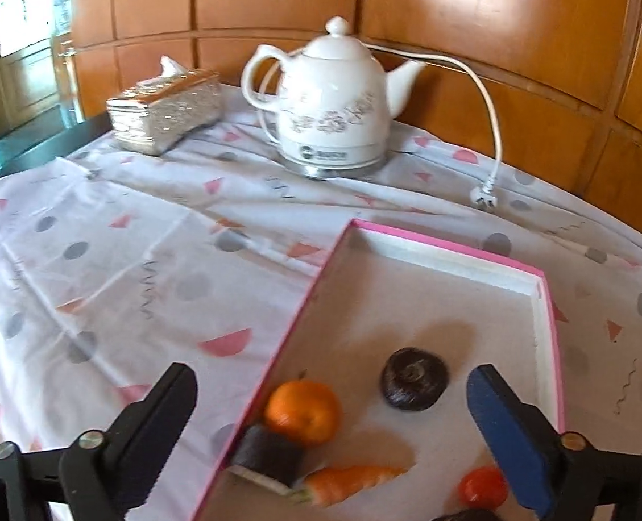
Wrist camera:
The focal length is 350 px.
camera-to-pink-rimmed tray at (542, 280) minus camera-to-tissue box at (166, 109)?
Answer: approx. -0.198 m
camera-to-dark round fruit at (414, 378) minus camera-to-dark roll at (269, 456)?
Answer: approx. 0.046 m
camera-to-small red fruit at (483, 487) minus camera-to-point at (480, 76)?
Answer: approx. -0.249 m
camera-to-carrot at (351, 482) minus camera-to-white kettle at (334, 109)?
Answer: approx. -0.214 m
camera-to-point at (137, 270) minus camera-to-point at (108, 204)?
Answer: approx. -0.085 m
